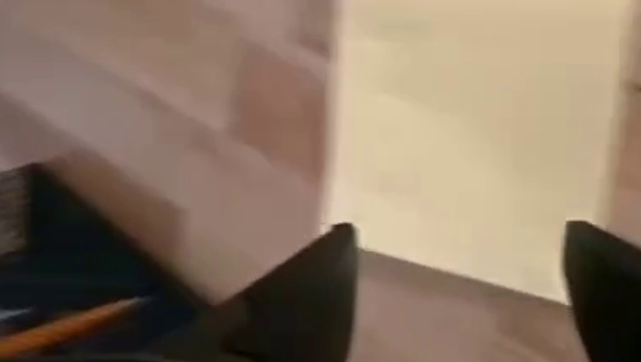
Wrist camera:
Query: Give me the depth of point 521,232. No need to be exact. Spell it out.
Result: fifteen centimetres
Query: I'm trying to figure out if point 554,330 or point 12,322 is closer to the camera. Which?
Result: point 554,330
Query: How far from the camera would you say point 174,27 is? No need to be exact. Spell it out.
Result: twenty-two centimetres
